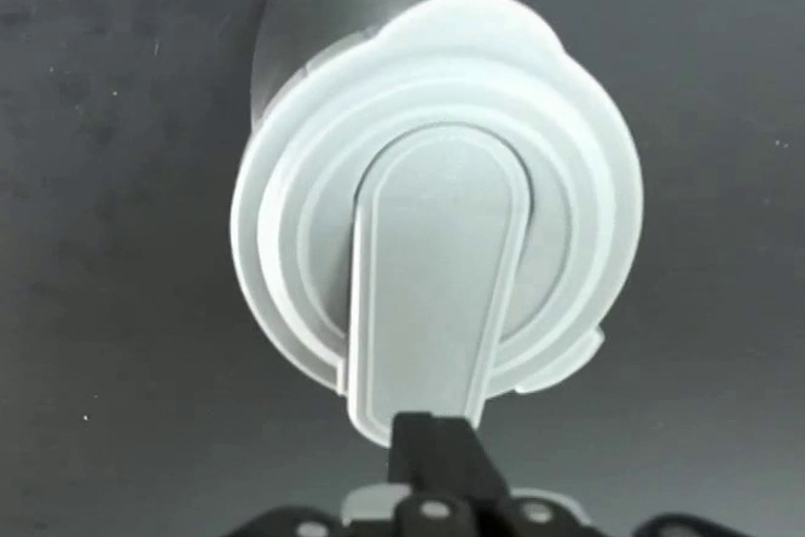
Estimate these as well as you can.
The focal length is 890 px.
**How wide do my fingers need to spread to hold the lid? Give it in meters.**
About 0.087 m.

